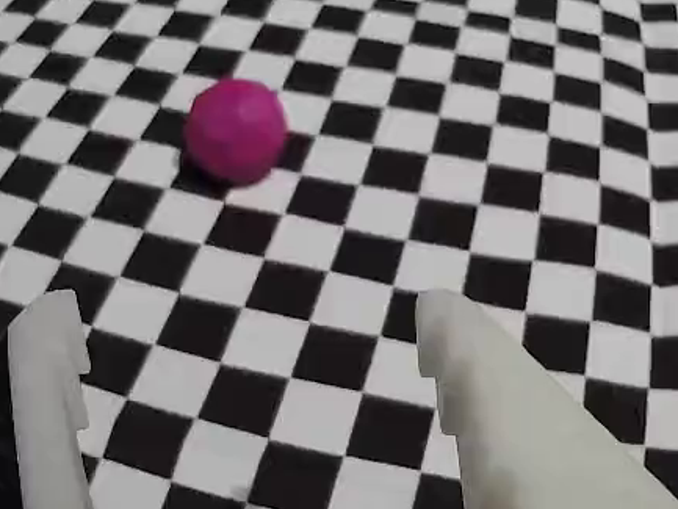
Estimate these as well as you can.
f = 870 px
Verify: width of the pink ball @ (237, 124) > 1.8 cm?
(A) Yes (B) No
(A)
